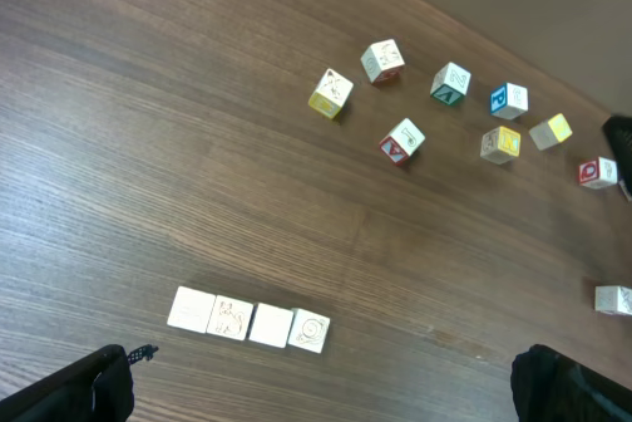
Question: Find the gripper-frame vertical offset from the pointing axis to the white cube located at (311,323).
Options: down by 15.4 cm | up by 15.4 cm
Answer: down by 15.4 cm

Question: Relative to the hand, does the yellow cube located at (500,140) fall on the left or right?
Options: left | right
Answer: right

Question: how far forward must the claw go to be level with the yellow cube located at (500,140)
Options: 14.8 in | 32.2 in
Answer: 14.8 in

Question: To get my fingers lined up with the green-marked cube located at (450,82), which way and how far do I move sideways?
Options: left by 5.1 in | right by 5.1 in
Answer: right by 5.1 in

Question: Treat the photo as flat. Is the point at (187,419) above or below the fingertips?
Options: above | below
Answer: below

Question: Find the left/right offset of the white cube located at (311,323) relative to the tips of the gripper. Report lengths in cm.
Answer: left by 1.6 cm

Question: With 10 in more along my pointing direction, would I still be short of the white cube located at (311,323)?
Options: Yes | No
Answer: No

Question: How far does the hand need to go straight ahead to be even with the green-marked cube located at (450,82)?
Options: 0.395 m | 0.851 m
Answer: 0.395 m

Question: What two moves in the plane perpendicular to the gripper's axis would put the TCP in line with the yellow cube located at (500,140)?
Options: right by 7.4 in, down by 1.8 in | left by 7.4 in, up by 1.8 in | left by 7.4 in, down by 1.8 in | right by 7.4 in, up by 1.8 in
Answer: right by 7.4 in, down by 1.8 in

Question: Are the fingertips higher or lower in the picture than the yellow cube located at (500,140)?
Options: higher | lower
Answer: lower

